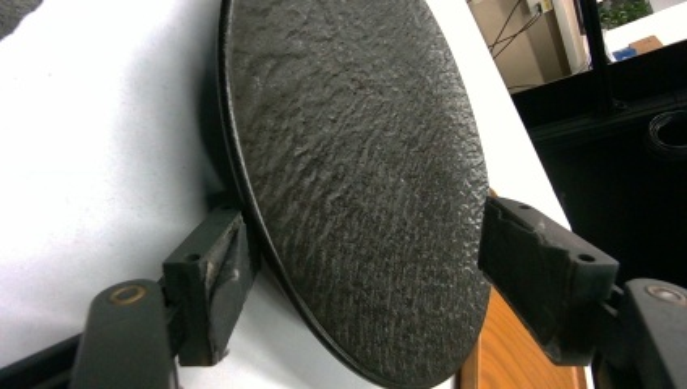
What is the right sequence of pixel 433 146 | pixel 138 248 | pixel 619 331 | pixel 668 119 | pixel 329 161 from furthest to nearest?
1. pixel 668 119
2. pixel 433 146
3. pixel 329 161
4. pixel 138 248
5. pixel 619 331

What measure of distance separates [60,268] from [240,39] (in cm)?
6.9

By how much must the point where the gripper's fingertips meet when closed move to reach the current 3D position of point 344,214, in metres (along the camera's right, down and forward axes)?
(-0.009, 0.000, 0.017)

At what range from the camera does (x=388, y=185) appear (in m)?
0.159

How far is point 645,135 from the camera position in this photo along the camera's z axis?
3.495ft

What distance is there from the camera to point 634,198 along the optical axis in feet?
3.562

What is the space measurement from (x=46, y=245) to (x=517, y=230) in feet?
0.343

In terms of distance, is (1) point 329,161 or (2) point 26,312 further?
(1) point 329,161

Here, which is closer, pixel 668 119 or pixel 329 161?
pixel 329 161

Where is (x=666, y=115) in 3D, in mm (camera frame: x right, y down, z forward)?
(950, -233, 1029)

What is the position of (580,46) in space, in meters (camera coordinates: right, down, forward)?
(0.835, -0.525, 1.230)

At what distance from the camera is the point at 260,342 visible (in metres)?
0.108

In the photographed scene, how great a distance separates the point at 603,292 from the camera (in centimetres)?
6.8

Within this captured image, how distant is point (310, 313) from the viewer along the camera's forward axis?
9.5cm

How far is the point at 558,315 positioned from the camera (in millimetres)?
71

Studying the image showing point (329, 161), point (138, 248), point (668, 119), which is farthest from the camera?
point (668, 119)

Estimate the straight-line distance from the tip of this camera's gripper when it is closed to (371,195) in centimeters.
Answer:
3.5

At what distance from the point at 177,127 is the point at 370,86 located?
3.70 inches

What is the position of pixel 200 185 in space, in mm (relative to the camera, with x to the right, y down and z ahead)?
(-41, -3, 101)

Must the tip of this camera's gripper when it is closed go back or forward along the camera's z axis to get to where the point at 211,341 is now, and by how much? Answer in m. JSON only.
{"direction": "back", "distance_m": 0.049}

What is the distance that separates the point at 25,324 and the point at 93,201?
2.7 centimetres

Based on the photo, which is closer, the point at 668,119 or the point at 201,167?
the point at 201,167

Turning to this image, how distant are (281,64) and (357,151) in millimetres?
48

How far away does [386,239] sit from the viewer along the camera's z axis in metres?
0.149

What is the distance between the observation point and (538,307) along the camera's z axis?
7.8 centimetres

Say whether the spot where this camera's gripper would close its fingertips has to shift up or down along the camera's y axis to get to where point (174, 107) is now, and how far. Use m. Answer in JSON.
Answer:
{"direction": "up", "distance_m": 0.032}
